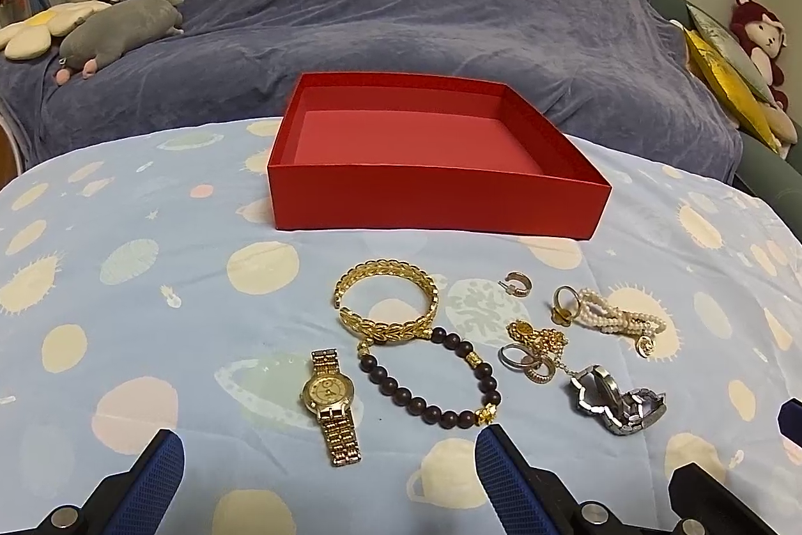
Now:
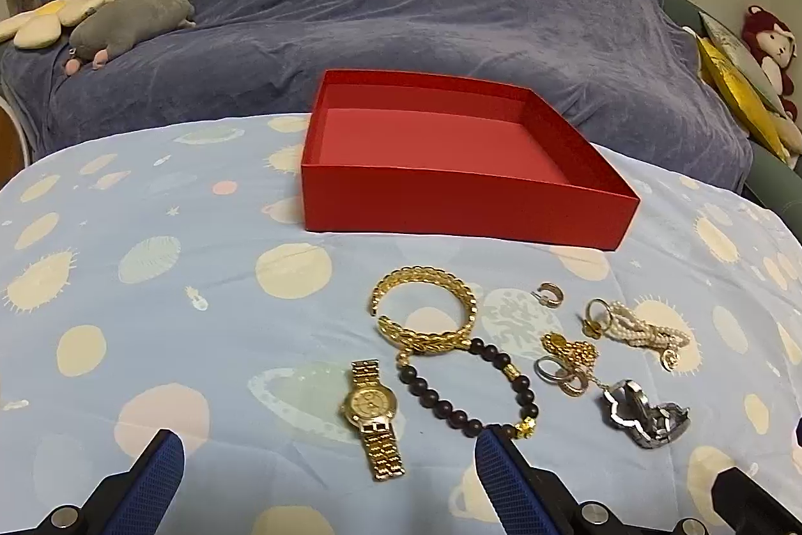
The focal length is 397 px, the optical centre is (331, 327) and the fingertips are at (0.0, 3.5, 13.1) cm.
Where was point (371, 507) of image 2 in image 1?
[328, 491]
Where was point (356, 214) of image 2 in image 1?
[325, 211]
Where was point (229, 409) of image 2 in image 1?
[197, 399]
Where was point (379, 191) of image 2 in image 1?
[345, 188]
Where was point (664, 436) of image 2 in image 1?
[637, 423]
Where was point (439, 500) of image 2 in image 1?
[396, 484]
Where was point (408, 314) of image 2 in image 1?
[371, 306]
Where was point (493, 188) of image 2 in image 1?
[463, 182]
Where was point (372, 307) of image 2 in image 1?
[336, 300]
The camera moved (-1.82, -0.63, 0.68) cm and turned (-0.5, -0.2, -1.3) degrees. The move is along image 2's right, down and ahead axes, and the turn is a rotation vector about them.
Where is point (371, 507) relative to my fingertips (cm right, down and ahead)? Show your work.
Same point in image 1: (328, 491)
Lens distortion: too large to triangulate
Estimated depth ≈ 14.7 cm
Right of the camera ≈ 1.6 cm
Down from the camera ≈ 7.2 cm
Offset = (right, down, depth) - fingertips = (1.6, 7.2, 14.7) - (0.0, 3.5, 13.1) = (1.6, 3.7, 1.6) cm
Between the fingers? no
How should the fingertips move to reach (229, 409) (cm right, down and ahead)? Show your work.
Same point in image 1: (197, 399)
Lens distortion: too large to triangulate
Estimated depth ≈ 17.7 cm
Right of the camera ≈ -4.7 cm
Down from the camera ≈ 3.8 cm
Offset = (right, down, depth) - fingertips = (-4.7, 3.8, 17.7) - (0.0, 3.5, 13.1) = (-4.7, 0.3, 4.6) cm
Between the fingers? no
